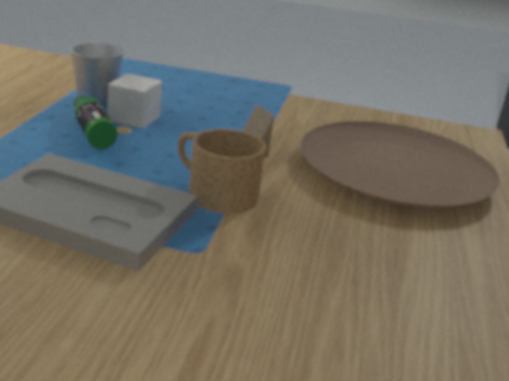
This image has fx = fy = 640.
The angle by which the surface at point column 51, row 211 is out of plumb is 90 deg.
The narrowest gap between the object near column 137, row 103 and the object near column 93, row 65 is 18 millimeters.
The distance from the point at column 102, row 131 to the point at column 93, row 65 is 156 millimeters.
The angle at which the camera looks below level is 28 deg.
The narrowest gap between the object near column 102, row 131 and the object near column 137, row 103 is 12 millimeters.
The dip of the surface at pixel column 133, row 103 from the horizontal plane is 90 deg.
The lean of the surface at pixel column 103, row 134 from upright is 0 deg.
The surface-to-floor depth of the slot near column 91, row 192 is 9 millimeters.
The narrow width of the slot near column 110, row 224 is 24 millimeters.
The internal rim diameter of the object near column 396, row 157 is 265 millimeters.
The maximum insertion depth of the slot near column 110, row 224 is 4 millimeters.
